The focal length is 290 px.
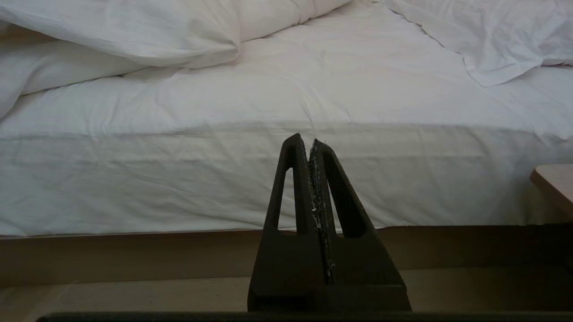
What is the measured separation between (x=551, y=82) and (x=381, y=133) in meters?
0.336

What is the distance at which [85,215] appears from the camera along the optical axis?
1.809 ft

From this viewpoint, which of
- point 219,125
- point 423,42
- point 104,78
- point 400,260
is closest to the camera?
point 219,125

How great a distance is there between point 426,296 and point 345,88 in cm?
65.0

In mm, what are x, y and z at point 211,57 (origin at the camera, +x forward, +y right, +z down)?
(597, -156, -218)

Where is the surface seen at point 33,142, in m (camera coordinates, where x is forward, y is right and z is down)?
(0.480, -0.423, -0.035)

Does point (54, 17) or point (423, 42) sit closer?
point (54, 17)

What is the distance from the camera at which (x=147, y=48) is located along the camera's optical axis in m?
0.529

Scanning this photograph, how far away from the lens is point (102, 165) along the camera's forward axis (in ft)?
1.633

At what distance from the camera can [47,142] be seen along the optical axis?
0.480 metres

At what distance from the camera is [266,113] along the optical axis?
1.559 feet

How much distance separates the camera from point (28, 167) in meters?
0.498

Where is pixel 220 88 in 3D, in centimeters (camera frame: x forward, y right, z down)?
(52.4, -12.0, -13.5)

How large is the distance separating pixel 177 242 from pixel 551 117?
829 millimetres

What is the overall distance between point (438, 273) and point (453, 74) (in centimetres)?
59.4

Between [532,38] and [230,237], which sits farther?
[230,237]

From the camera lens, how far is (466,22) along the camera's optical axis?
24.46 inches

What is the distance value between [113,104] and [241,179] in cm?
25.7

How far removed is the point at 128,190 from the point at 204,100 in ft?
0.707

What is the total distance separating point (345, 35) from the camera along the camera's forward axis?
2.548 ft

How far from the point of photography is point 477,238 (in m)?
0.764

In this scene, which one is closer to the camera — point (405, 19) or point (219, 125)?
point (219, 125)

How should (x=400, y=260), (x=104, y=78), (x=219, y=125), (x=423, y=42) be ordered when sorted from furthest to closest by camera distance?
1. (x=400, y=260)
2. (x=423, y=42)
3. (x=104, y=78)
4. (x=219, y=125)
